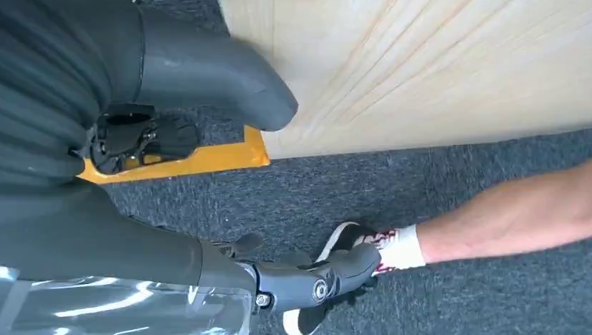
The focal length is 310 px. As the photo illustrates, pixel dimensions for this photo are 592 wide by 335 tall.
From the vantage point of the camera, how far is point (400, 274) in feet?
2.276

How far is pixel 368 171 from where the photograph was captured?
27.20 inches

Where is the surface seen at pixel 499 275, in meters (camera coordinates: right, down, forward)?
(0.465, 0.246, 0.696)

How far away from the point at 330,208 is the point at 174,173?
1.143 feet

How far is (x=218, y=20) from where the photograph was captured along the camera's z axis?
26.49 inches

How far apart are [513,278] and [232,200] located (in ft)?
2.176

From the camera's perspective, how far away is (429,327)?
2.274 feet

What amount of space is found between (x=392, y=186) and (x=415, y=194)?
55mm

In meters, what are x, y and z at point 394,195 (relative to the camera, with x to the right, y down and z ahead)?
(0.221, 0.063, 0.692)

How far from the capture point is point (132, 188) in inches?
26.30

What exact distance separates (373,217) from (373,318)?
0.228 meters

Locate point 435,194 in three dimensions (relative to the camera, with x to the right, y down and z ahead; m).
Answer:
(0.313, 0.061, 0.692)

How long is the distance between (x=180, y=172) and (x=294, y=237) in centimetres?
28.7

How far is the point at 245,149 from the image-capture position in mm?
678

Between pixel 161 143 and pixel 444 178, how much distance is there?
0.625 metres

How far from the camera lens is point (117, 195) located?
66.8 centimetres

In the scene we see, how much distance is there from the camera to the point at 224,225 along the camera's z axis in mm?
677

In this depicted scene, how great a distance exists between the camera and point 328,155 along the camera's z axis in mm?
689
